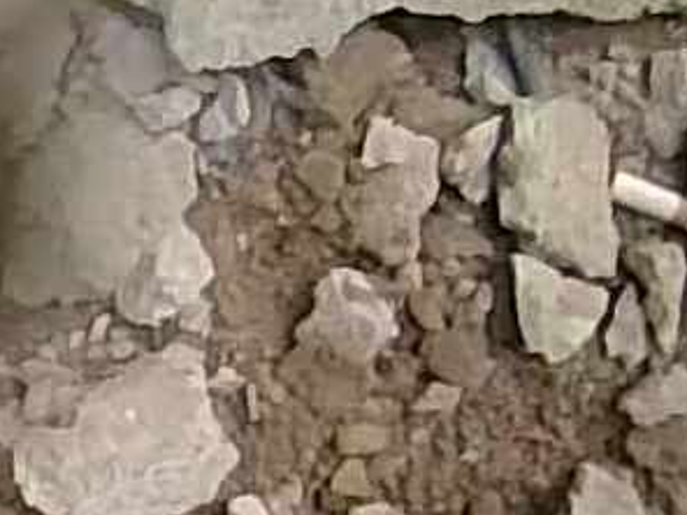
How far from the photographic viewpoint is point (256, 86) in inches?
14.65

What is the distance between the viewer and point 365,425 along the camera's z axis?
36.9 centimetres

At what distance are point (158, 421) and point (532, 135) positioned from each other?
119mm

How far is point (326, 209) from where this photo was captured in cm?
36.6

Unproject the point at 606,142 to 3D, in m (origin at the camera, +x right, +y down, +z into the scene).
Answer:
(0.068, -0.030, 0.382)

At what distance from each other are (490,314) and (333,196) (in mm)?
53

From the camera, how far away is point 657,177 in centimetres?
38.8

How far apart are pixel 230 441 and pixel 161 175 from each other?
0.235 ft

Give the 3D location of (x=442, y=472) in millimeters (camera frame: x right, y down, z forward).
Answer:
(25, 56, 378)

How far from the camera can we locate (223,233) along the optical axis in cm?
37.0

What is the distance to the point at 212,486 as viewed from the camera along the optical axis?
13.87 inches

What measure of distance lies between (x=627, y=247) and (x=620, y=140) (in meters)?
0.03

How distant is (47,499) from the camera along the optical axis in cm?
33.9

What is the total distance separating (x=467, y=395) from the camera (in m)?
0.38

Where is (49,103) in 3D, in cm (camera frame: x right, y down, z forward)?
(-8.1, -4.3, 37.8)

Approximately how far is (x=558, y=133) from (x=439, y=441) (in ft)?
0.28

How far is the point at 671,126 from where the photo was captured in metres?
0.39

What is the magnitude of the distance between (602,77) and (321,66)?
8.0cm
